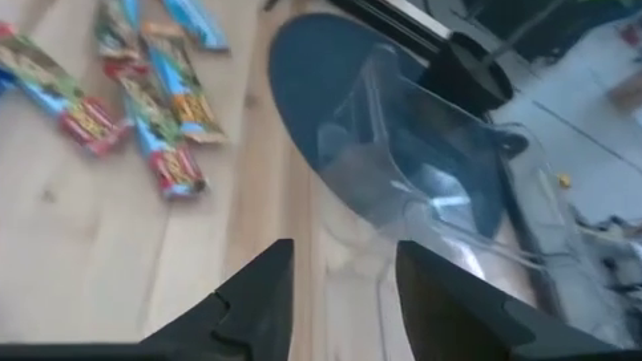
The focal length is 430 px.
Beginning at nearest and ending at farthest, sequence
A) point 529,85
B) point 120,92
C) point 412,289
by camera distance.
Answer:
point 412,289, point 120,92, point 529,85

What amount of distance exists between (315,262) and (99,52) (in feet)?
0.825

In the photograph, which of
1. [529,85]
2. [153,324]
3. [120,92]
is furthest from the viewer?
[529,85]

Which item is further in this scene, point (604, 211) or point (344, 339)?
point (604, 211)

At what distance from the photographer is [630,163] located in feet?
13.185

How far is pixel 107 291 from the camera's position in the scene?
25.8 centimetres

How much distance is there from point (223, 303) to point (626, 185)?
15.375 feet

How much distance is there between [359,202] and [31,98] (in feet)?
0.958

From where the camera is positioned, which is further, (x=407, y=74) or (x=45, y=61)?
(x=407, y=74)

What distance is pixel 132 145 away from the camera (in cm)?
32.3

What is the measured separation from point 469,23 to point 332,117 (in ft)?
13.552

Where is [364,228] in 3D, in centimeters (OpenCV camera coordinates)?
(4.2, 4.7, 42.2)

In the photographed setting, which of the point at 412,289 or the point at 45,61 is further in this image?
the point at 45,61

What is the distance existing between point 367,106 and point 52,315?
0.271 m

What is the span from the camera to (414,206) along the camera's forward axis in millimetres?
304

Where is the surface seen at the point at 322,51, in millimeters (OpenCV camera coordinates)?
(1, -166, 555)

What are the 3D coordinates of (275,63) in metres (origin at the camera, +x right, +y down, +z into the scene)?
(-0.051, -0.132, 0.484)

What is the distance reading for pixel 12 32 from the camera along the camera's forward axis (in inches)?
12.04

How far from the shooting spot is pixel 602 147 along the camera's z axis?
4028mm

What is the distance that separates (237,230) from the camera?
337 millimetres

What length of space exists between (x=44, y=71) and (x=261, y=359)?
0.314 meters

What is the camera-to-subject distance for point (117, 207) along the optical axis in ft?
0.952

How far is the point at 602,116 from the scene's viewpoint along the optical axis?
432.2cm
